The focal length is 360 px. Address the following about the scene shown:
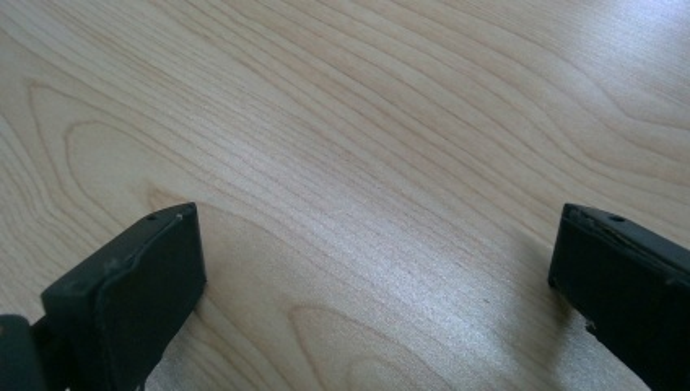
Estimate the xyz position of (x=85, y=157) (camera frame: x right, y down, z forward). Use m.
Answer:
(-0.084, -0.012, 0.114)

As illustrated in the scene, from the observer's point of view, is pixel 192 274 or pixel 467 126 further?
pixel 467 126

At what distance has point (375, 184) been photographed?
4.30 inches

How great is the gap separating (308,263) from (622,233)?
0.234 ft

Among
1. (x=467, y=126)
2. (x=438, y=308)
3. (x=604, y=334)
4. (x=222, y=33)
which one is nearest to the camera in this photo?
(x=604, y=334)

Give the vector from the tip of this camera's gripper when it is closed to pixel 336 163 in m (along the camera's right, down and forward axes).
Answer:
(-0.011, -0.017, 0.000)

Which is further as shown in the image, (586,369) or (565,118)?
(565,118)

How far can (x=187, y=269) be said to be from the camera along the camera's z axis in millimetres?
77

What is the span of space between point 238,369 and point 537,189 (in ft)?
0.324

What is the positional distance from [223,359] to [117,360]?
36 millimetres

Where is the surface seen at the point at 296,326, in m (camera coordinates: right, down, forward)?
(-0.012, 0.034, 0.091)

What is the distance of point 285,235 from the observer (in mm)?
102

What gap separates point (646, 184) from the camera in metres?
0.109

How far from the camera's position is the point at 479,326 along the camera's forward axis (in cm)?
9.1

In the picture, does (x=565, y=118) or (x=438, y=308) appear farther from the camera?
(x=565, y=118)

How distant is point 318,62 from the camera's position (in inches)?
5.19

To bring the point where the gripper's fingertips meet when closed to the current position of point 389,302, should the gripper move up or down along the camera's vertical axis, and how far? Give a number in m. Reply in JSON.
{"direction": "down", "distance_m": 0.022}

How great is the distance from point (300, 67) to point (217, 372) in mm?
102

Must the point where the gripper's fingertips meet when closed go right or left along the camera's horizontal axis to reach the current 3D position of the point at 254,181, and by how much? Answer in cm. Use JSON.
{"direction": "left", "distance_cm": 3.7}

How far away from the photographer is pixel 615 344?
0.068m

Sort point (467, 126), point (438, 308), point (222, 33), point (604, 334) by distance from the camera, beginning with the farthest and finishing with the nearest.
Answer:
1. point (222, 33)
2. point (467, 126)
3. point (438, 308)
4. point (604, 334)

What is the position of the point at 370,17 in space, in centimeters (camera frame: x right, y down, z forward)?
(1.0, -7.2, 14.3)

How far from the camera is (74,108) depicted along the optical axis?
12.3 centimetres

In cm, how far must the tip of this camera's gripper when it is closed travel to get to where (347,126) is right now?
3.1

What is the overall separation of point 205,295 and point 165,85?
7.9cm

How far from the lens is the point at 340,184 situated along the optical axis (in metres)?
0.109

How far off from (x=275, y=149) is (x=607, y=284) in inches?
3.67
